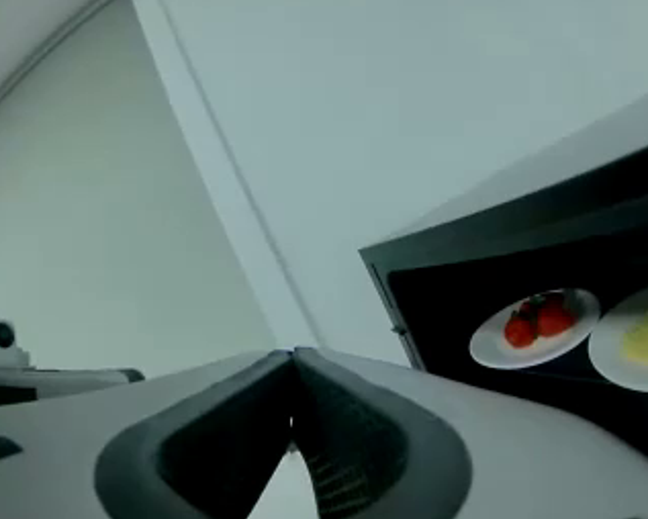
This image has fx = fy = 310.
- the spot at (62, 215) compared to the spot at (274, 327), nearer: the spot at (274, 327)
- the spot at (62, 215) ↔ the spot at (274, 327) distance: 1006 millimetres
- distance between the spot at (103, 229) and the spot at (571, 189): 1275 millimetres
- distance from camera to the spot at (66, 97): 979 millimetres
